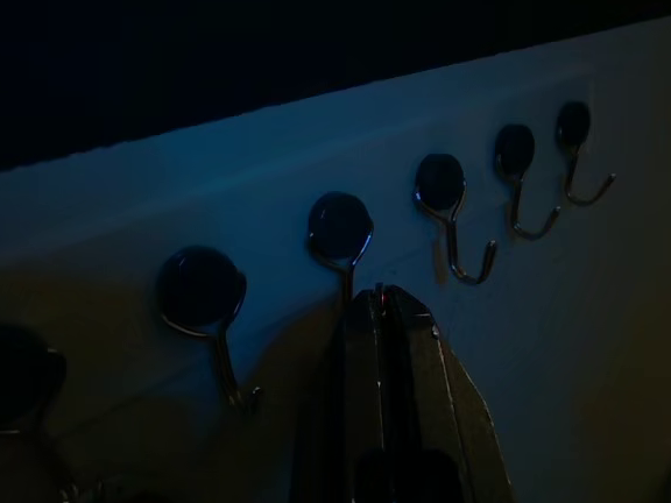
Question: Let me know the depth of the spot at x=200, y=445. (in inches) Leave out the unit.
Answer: 4.1

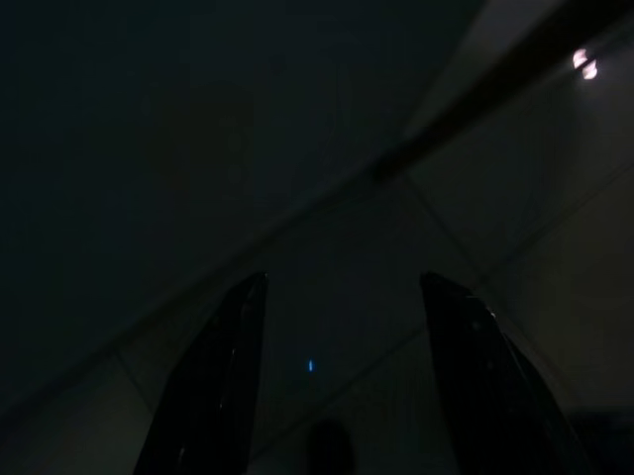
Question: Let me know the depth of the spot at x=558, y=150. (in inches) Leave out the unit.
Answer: 29.2

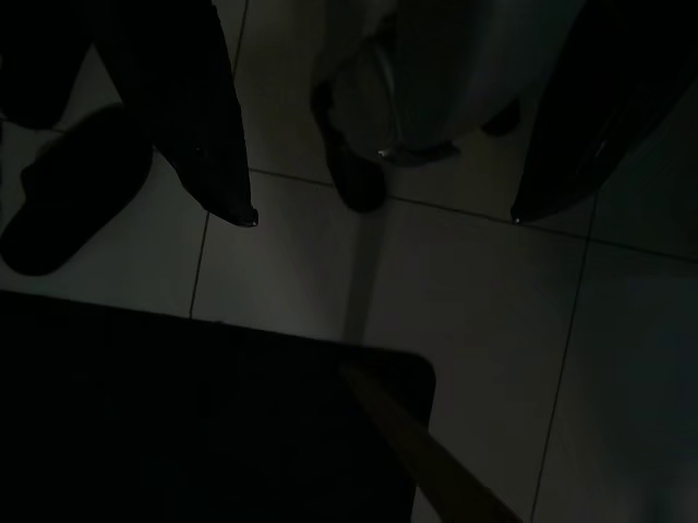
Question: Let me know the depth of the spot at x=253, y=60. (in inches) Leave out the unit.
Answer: 23.6

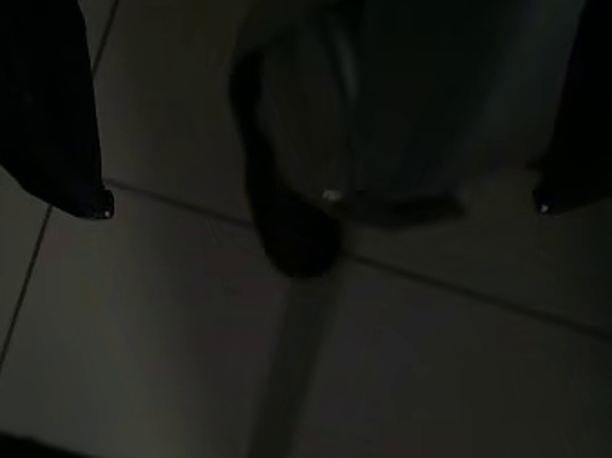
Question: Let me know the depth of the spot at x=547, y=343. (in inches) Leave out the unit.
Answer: 25.0

